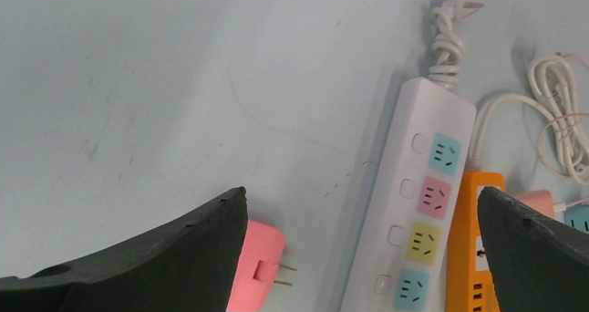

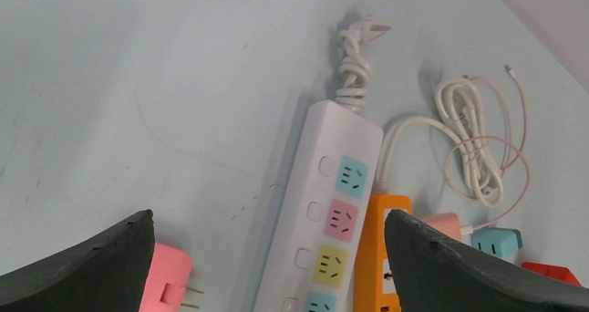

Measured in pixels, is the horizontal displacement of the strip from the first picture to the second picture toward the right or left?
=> left
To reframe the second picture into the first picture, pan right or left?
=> left
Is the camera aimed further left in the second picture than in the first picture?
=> no
